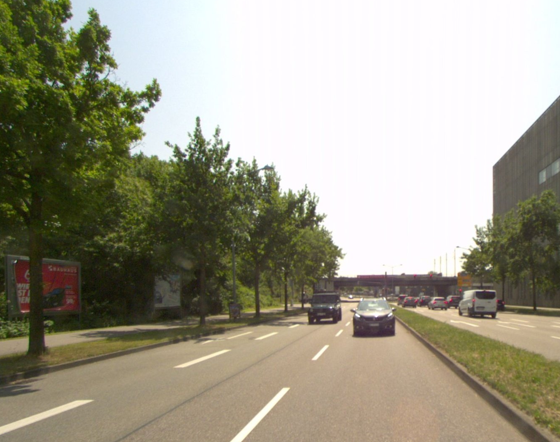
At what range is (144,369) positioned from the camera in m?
10.3

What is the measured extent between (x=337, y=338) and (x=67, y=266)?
15821 mm

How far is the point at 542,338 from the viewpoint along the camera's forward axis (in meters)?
11.8

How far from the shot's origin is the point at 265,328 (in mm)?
21991

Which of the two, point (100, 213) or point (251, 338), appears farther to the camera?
point (251, 338)

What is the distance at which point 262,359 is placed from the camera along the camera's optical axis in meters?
10.6

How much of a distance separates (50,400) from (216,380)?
278 cm

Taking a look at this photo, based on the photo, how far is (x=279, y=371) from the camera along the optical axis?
8.66m

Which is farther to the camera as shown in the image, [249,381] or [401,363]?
[401,363]

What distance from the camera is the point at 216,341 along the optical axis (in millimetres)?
16083

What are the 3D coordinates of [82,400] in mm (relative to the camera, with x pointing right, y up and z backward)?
(-3398, -3209, -7322)

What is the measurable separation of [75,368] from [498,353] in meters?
10.4

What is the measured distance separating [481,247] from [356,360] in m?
43.5

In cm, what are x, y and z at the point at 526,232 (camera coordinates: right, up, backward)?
(2386, -61, -3352)

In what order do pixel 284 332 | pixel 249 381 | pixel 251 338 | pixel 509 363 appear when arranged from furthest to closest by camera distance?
pixel 284 332 > pixel 251 338 > pixel 249 381 > pixel 509 363

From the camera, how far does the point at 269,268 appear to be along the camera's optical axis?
36.4 metres

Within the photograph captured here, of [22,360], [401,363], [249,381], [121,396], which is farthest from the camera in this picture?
[22,360]

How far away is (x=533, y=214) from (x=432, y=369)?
33.8m

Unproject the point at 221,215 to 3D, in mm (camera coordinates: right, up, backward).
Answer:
(-2968, 179, -23333)

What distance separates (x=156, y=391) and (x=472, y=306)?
74.2ft

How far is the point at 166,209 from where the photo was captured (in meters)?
19.9

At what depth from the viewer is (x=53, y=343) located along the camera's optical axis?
52.8 feet
